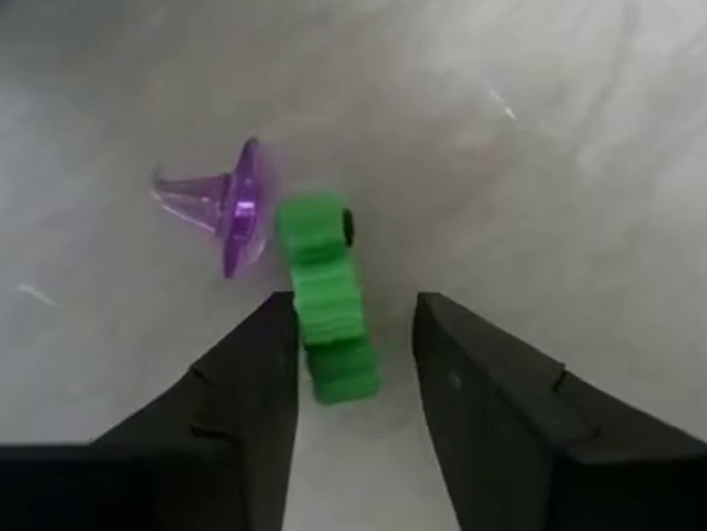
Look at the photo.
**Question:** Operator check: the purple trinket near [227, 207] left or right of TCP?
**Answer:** left

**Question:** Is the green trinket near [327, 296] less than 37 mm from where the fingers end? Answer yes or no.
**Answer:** yes

